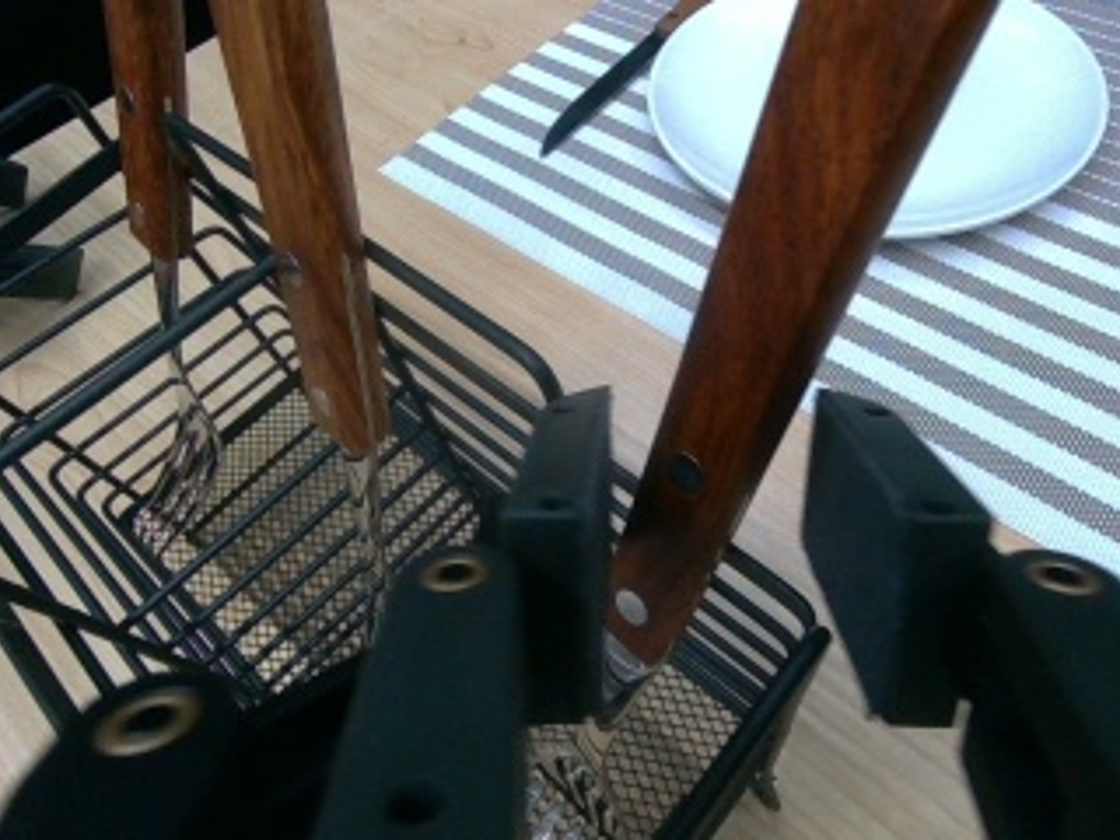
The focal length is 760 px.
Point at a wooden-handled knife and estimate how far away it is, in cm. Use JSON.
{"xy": [299, 106], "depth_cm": 10.1}
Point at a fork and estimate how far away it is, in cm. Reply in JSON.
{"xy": [134, 78], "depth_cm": 15.6}
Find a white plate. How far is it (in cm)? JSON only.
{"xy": [1020, 131], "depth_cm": 33.6}
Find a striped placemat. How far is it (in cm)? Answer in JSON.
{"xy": [1118, 344], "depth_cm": 27.9}
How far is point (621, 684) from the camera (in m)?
0.11
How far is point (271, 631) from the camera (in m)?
0.24
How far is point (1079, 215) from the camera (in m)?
0.32
